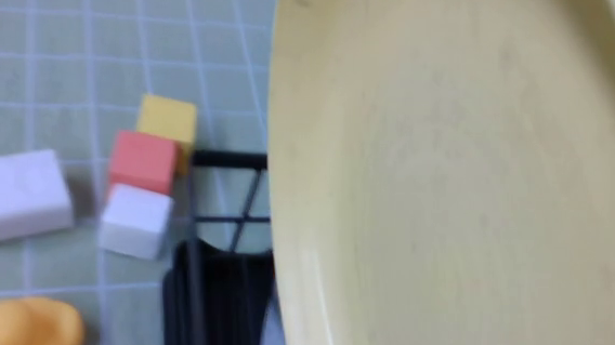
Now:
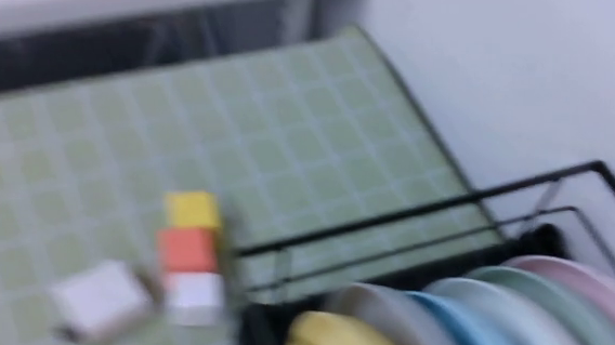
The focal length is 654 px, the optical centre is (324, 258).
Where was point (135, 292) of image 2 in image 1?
[60, 193]
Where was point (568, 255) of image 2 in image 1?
hidden
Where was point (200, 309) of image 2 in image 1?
[136, 235]
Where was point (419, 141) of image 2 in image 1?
hidden
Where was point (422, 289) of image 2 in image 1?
hidden
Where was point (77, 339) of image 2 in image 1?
out of view
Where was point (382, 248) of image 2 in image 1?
hidden
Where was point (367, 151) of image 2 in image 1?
hidden
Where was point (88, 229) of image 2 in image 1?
[34, 106]
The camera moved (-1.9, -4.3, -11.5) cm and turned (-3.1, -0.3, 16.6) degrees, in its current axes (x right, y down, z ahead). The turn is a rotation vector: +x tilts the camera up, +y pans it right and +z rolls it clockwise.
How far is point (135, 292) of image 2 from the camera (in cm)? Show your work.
Same point in image 1: (60, 193)
Lens distortion: small
Without the rotation = (60, 193) rotated by (3.1, 0.3, -16.6) degrees = (50, 236)
Disparity in x = 50 − 135 = -85 px
Pixels from centre = 50 − 324 = -274 px
Depth = (focal length × move right − pixels from centre × move ahead) ÷ disparity = (654 × (-1.9) − (-274) × (-11.5)) ÷ (-85) = (-1242.6 − 3151) ÷ (-85) = -4393.6 ÷ (-85) = 51.7 cm
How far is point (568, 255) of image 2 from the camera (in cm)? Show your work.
Same point in image 1: hidden, so can't triangulate
Depth by eye ≈ 56.3 cm
